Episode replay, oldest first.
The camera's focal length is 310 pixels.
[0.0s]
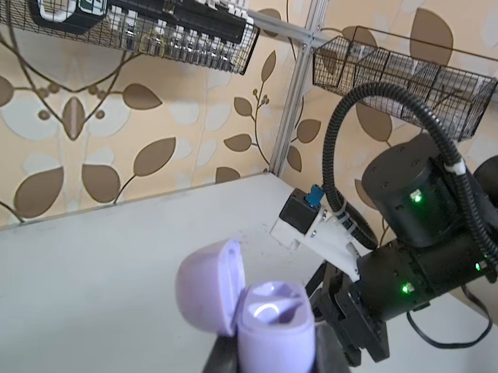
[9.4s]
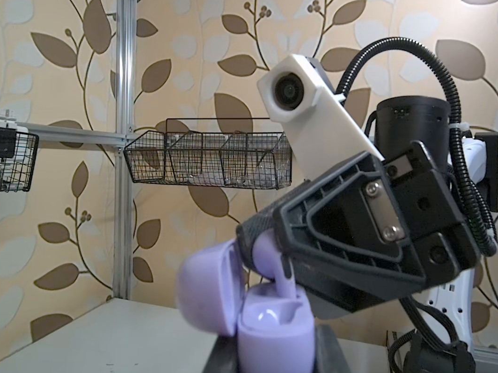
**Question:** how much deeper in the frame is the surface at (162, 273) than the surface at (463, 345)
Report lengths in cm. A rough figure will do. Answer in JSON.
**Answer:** {"value_cm": 57}

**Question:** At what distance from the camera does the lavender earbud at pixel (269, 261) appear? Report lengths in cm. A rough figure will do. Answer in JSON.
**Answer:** {"value_cm": 11}

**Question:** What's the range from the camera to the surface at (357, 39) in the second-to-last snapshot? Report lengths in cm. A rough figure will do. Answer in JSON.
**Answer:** {"value_cm": 79}

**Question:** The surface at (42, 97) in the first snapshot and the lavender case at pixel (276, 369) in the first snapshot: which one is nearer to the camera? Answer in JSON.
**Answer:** {"value": "lavender case at pixel (276, 369) in the first snapshot"}

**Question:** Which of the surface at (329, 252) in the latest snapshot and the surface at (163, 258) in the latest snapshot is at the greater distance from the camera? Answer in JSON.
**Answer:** {"value": "surface at (163, 258) in the latest snapshot"}

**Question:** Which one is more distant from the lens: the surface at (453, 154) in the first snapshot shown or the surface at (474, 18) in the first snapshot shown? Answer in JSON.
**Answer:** {"value": "surface at (474, 18) in the first snapshot shown"}

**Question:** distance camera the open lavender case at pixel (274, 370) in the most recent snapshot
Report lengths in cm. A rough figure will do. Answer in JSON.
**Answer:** {"value_cm": 7}

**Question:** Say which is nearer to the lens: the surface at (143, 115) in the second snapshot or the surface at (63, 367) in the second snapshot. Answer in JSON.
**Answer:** {"value": "surface at (63, 367) in the second snapshot"}

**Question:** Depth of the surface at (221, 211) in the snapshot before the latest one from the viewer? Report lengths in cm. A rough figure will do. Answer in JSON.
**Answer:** {"value_cm": 76}

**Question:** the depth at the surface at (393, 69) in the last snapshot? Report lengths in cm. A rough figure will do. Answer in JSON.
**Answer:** {"value_cm": 67}

